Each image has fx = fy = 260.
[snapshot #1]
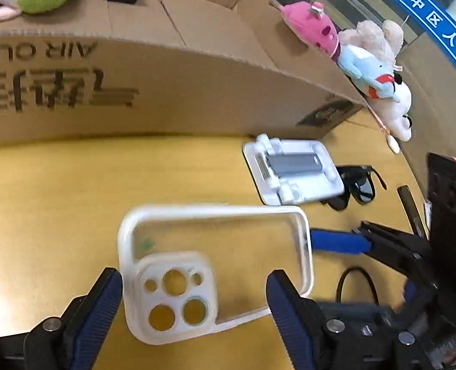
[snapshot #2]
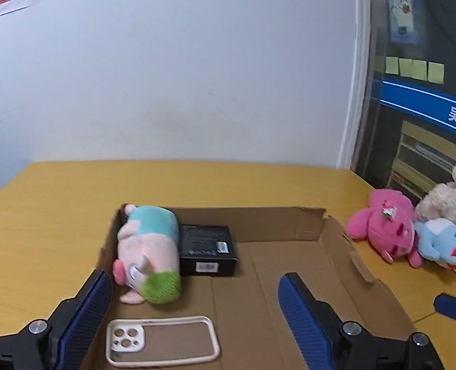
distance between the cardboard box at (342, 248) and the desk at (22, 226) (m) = 0.728
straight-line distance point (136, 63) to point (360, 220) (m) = 0.848
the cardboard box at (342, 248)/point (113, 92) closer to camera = cardboard box at (342, 248)
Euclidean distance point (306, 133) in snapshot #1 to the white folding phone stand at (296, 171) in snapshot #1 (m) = 0.066
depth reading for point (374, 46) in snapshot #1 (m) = 0.539
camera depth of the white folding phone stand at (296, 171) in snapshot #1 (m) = 0.234
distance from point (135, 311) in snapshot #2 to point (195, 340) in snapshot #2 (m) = 0.100
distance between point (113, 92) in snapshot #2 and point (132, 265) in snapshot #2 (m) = 0.723
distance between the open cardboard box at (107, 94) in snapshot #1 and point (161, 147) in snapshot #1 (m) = 0.065
